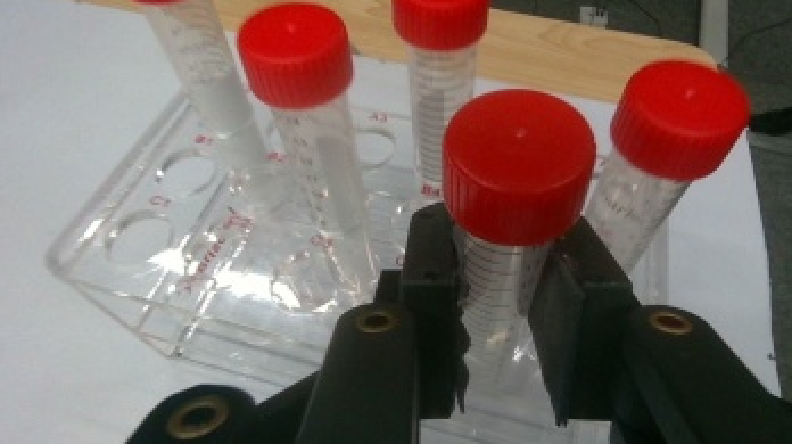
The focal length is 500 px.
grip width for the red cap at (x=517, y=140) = 1.6 cm
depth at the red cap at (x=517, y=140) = 5.5 cm
